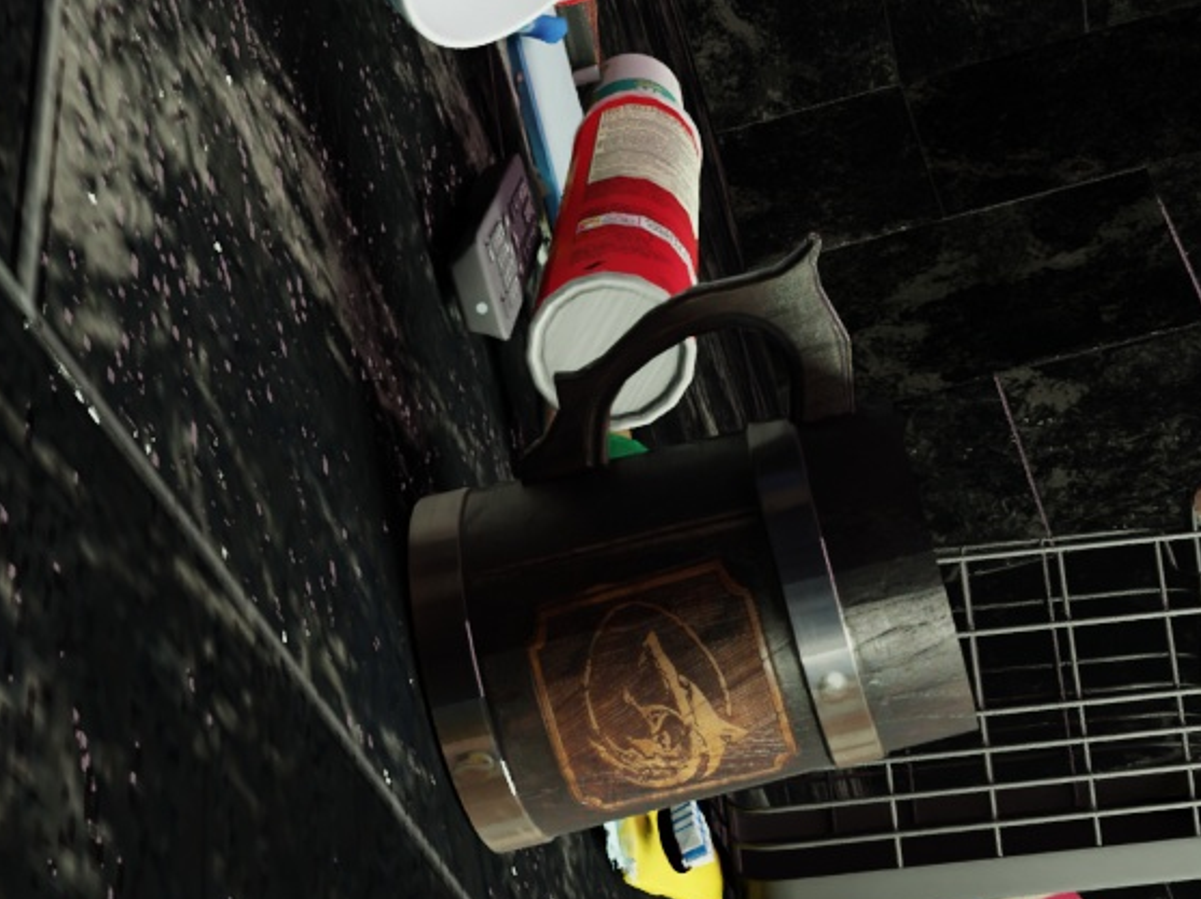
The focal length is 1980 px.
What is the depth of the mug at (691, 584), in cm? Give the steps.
Edge pixels: (414, 639), (918, 491)
Physical size across the view ~ 11.6 cm
Size in pixels = sqrt((918 - 414)**2 + (639 - 491)**2) = 525 px
Depth = focal length * physical size / size in pixels = 1980 * 11.6 / 525 = 43.7 cm
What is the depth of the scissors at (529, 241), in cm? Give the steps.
Edge pixels: (519, 61), (519, 445)
Physical size across the view ~ 13.7 cm
Size in pixels = 445 - 61 = 384 px
Depth = focal length * physical size / size in pixels = 1980 * 13.7 / 384 = 70.6 cm
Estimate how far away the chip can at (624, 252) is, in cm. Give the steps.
Edge pixels: (626, 77), (611, 428)
Physical size across the view ~ 12.1 cm
Size in pixels = sqrt((626 - 611)**2 + (428 - 77)**2) = 351 px
Depth = focal length * physical size / size in pixels = 1980 * 12.1 / 351 = 68.3 cm
